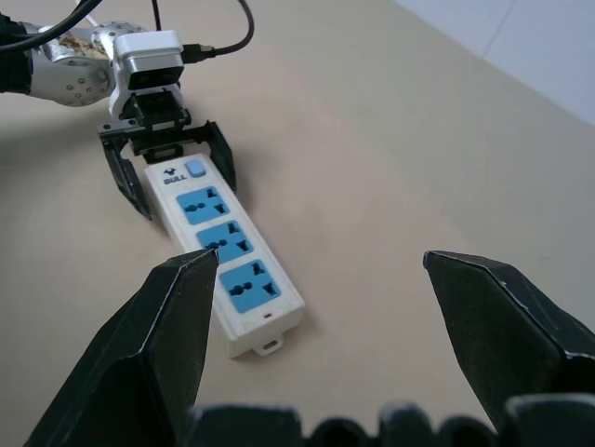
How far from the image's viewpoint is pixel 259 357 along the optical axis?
0.25m

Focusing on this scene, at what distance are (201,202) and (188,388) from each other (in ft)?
0.76

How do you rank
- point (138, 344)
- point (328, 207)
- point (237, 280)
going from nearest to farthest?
point (138, 344) < point (237, 280) < point (328, 207)

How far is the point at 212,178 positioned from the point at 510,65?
0.54 metres

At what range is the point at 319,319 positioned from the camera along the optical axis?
28.0cm

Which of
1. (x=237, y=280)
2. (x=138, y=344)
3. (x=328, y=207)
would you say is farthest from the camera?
(x=328, y=207)

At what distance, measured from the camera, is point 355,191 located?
0.38 meters

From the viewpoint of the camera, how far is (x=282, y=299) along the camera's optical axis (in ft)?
0.82

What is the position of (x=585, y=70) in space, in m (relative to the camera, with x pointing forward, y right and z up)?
(0.510, 0.411, 0.215)

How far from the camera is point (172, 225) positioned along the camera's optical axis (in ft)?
0.90

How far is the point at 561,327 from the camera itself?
0.06 metres

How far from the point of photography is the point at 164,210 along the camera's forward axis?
28.2cm

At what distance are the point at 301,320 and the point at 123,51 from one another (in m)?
0.24

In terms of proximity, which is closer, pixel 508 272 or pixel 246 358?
pixel 508 272

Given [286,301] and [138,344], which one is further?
[286,301]

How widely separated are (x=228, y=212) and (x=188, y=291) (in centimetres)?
21.5

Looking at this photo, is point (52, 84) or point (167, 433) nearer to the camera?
point (167, 433)

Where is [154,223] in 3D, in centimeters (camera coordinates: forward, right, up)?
(31.2, -11.8, 0.0)

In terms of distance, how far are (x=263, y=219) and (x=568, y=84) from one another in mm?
513

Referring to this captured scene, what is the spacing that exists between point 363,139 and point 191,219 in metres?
0.25

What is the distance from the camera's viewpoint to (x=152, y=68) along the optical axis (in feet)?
0.89

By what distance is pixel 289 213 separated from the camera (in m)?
0.34

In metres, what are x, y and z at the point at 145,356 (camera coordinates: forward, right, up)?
(0.058, -0.024, -0.021)
